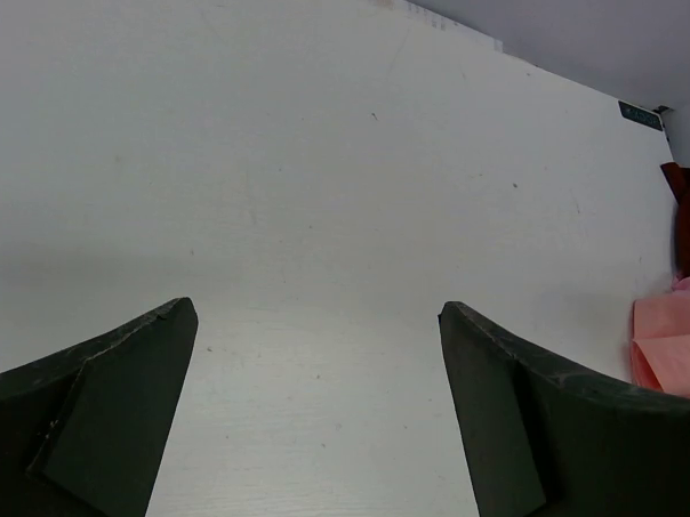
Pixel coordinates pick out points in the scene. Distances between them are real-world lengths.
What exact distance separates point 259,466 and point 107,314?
16.3cm

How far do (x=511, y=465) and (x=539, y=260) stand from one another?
1.643ft

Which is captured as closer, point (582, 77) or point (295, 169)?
point (295, 169)

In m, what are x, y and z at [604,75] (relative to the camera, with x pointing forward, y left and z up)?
(0.751, -0.431, 0.303)

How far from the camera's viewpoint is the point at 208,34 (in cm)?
43.9

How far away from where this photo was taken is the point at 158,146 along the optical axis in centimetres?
38.2

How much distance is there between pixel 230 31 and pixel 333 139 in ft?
0.497

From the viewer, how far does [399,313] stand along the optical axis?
0.437 m

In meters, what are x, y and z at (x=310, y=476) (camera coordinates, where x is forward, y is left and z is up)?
(0.354, 0.028, -0.174)

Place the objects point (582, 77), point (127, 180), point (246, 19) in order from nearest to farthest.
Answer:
1. point (127, 180)
2. point (246, 19)
3. point (582, 77)

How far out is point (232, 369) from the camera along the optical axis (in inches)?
13.93

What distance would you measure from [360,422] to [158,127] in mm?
313

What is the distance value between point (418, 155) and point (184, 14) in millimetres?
283

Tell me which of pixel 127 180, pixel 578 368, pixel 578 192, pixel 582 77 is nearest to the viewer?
pixel 578 368

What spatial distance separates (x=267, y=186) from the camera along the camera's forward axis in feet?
1.369

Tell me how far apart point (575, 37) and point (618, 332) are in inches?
17.21

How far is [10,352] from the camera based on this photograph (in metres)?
0.294

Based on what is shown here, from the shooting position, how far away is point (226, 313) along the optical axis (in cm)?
36.5

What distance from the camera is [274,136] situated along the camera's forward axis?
437mm

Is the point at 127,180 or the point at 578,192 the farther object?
the point at 578,192

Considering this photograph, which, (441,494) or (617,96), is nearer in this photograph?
(441,494)

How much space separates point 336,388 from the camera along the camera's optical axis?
38.7 centimetres

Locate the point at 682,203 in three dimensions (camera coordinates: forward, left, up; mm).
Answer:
(725, -539, 87)
